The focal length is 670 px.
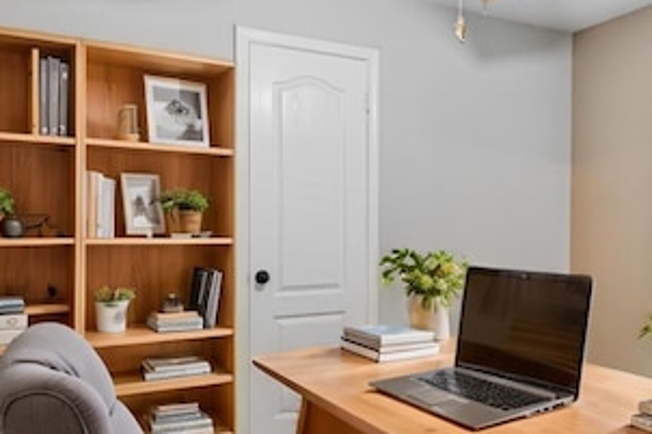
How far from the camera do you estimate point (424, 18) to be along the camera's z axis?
12.3 ft

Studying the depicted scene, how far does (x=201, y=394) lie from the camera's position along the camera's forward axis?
3187mm

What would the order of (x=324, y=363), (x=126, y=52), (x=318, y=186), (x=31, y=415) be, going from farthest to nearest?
(x=318, y=186)
(x=126, y=52)
(x=324, y=363)
(x=31, y=415)

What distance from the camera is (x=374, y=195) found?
11.8ft

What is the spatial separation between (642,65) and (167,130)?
259cm

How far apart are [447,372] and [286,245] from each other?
1.57 meters

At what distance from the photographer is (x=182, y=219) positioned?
9.94ft

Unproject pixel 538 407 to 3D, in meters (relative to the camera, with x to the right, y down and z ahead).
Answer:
(0.52, 0.46, 1.56)

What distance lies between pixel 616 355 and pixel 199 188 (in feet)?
8.30

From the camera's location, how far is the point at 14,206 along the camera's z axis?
116 inches

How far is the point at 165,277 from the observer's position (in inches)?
128

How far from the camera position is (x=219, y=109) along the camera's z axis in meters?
3.17

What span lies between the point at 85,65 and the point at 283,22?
0.98 m

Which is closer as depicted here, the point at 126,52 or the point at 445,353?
the point at 445,353

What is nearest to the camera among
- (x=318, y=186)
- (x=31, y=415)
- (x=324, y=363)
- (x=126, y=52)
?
(x=31, y=415)

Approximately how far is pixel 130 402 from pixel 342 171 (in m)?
1.45

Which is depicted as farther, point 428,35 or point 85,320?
point 428,35

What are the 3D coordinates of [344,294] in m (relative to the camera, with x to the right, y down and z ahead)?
(0.11, 0.41, 3.51)

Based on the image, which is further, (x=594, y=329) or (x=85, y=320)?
(x=594, y=329)

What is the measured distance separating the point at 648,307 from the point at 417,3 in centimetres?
216

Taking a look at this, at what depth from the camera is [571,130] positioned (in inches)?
164

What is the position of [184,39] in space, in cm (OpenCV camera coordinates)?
(-62, -81, 326)

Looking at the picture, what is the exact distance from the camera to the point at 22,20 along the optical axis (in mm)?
3010
